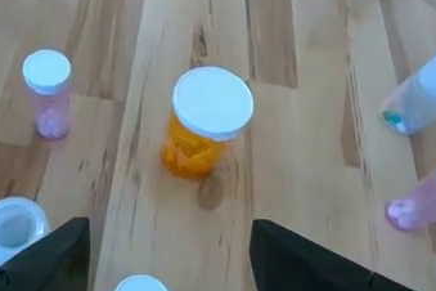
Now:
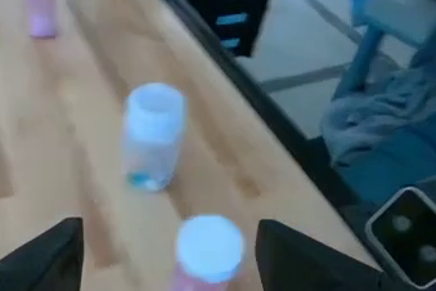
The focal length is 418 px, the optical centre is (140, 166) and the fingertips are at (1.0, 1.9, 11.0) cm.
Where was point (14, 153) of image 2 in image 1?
[301, 59]
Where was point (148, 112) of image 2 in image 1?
out of view
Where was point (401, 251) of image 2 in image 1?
out of view
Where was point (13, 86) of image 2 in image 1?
[310, 6]
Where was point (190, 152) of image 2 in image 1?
out of view
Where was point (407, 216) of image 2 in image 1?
out of view
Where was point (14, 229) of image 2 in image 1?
[295, 114]
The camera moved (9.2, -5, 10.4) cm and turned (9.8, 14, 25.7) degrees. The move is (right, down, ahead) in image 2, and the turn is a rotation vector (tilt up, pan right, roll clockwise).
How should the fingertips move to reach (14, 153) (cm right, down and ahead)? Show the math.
Same point in image 1: (301, 59)
Lens distortion: small
With the camera's turn undone = (301, 59) rotated by (-9.8, -14, -25.7) degrees = (150, 102)
Shift in x = 150 - 14 = 136 px
Pixels from centre = 150 - 140 = 10 px
Depth = (focal length · move right - pixels from centre · move ahead) / shift = (418 · 9.2 - 10 · 10.4) / 136 = (3845.6 - 104) / 136 = 3741.6 / 136 = 27.5 cm
Right of the camera = (x - centre x) · depth / focal length = (14 - 140) · 27.5 / 418 = -8.3 cm
Down from the camera = (y - centre y) · depth / focal length = (153 - 166) · 27.5 / 418 = -0.9 cm
Offset = (right, down, depth) - fingertips = (-8.3, -0.9, 27.5) - (1.0, 1.9, 11.0) = (-9.3, -2.8, 16.5) cm
Is that point where the fingertips would close? no
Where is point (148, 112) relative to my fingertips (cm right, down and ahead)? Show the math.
Same point in image 1: out of view, so can't triangulate
Estimated depth ≈ 21.6 cm
Right of the camera = (x - centre x) · depth / focal length = (148 - 140) · 21.6 / 418 = 0.4 cm
Down from the camera = (y - centre y) · depth / focal length = (112 - 166) · 21.6 / 418 = -2.8 cm
Offset = (right, down, depth) - fingertips = (0.4, -2.8, 21.6) - (1.0, 1.9, 11.0) = (-0.6, -4.7, 10.6) cm
Is that point where the fingertips would close? no
